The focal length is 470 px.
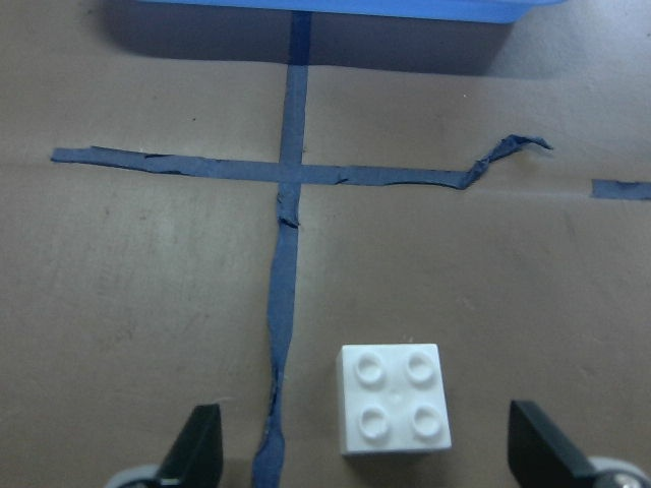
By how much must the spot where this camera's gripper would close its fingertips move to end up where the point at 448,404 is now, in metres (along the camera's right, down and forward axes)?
(0.031, -0.002, 0.007)

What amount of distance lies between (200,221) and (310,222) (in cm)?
4.5

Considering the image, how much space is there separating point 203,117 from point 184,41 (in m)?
0.051

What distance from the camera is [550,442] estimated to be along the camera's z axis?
11.9 centimetres

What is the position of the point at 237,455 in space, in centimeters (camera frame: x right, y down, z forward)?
(-3.1, 7.1, 15.5)

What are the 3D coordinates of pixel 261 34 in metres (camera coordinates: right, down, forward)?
(-0.036, -0.107, 0.243)

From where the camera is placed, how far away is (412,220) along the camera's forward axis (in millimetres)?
199

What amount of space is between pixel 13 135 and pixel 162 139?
2.56 inches

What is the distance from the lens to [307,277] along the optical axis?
185mm

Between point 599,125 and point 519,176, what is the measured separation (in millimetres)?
56

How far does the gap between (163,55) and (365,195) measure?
0.126 m

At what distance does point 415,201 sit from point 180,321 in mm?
108

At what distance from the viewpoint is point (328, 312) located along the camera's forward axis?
0.179 metres

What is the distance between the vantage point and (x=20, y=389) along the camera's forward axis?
16.1cm

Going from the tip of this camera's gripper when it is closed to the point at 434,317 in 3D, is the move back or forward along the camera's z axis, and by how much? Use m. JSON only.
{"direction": "forward", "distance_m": 0.021}

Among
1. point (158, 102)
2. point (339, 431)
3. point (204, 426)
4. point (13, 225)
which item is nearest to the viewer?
point (204, 426)

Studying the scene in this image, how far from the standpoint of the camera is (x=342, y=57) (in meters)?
0.239

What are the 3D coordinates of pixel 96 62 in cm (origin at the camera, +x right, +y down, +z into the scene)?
(-11.5, -8.7, 22.9)

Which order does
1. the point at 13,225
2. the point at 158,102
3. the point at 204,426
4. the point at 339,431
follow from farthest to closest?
the point at 158,102
the point at 13,225
the point at 339,431
the point at 204,426

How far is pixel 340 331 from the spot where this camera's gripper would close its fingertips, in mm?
32

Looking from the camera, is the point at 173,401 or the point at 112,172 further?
the point at 112,172

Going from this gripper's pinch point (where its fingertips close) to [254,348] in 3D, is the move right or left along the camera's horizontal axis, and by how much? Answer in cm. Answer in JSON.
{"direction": "left", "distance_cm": 3.9}

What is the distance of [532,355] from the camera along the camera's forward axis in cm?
17.6

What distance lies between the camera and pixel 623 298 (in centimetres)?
18.9

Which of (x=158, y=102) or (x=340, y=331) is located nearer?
(x=340, y=331)

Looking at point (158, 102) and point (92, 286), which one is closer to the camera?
point (92, 286)

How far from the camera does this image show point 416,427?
0.461 feet
